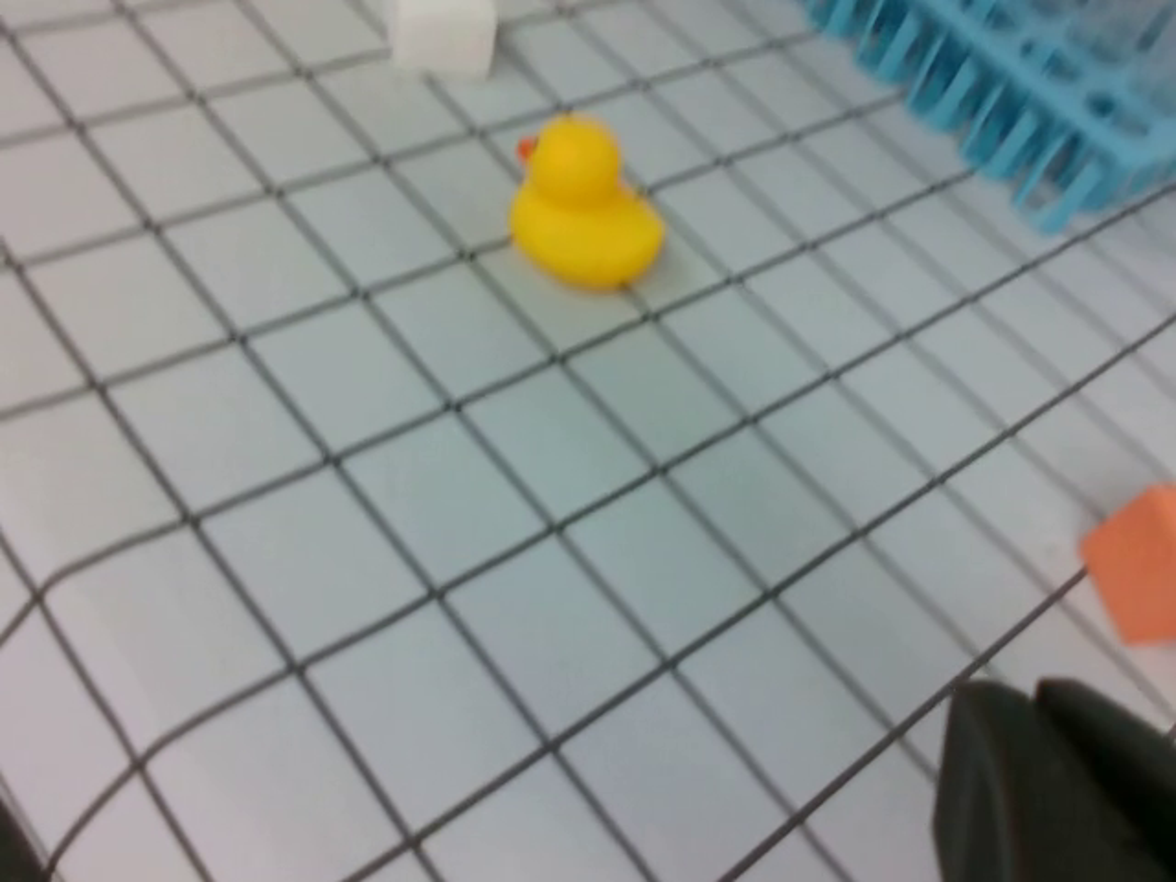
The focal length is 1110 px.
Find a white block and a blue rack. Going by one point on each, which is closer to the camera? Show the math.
White block: at (441, 32), depth: about 38.5 cm
Blue rack: at (1000, 94), depth: about 42.9 cm
Depths: 38.5 < 42.9
Closer: white block
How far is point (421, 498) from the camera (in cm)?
29.3
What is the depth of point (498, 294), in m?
0.344
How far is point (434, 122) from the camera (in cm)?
38.3
